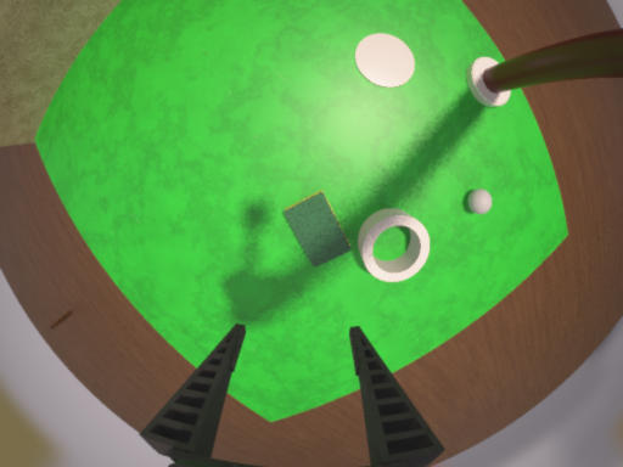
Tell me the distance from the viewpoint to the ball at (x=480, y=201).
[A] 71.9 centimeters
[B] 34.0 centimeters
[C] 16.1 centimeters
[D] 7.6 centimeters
B
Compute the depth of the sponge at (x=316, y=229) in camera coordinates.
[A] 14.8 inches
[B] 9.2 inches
A
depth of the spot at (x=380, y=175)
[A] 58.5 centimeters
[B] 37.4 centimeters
B
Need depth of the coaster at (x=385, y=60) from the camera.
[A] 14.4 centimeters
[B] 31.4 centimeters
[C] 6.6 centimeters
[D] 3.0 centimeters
B
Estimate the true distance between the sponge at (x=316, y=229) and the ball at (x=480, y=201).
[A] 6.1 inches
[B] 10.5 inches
B
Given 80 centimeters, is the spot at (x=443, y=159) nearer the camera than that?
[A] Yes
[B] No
A
